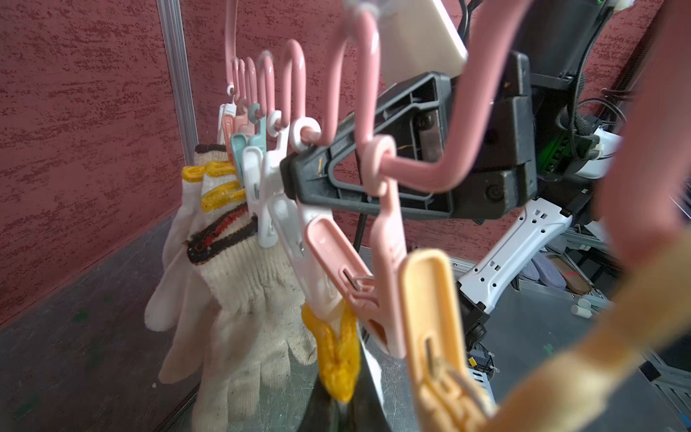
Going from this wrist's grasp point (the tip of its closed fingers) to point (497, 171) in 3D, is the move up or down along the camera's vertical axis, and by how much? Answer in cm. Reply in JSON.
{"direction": "up", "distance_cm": 6.9}

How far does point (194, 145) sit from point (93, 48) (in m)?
0.29

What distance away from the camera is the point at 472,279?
0.41 metres

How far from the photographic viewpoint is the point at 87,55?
1.483 ft

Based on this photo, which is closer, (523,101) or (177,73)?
(523,101)

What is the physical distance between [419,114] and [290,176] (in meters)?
0.06

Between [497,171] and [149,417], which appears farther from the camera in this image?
[149,417]

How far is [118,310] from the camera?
45.6 centimetres

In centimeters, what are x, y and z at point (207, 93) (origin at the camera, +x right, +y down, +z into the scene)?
(-37.6, -31.2, 67.2)

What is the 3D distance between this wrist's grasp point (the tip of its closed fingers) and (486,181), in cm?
9.3

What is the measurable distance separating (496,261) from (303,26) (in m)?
0.61

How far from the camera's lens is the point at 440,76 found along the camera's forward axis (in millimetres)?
104

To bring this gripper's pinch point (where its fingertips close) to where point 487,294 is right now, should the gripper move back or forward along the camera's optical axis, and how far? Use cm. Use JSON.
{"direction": "forward", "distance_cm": 29.9}

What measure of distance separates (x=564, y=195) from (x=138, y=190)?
2.919 feet

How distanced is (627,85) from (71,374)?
1108 mm

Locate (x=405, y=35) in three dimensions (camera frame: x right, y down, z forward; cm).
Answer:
(3.3, -8.9, 12.9)

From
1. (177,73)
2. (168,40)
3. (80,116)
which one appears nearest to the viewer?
(80,116)

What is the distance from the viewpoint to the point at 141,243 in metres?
0.60

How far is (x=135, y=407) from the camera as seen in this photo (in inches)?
13.75

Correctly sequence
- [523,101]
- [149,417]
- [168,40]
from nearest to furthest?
[523,101] → [149,417] → [168,40]

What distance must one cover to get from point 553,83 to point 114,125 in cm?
73.6

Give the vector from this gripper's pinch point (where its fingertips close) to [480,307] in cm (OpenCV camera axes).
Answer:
(22.4, 9.1, 29.9)

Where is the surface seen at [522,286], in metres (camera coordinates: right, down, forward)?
(0.519, 0.195, 0.703)

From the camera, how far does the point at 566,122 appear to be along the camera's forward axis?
17.9 cm

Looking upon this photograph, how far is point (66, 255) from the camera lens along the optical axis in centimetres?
48.8

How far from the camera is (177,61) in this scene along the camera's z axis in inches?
24.61

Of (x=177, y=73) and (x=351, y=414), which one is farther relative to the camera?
(x=177, y=73)
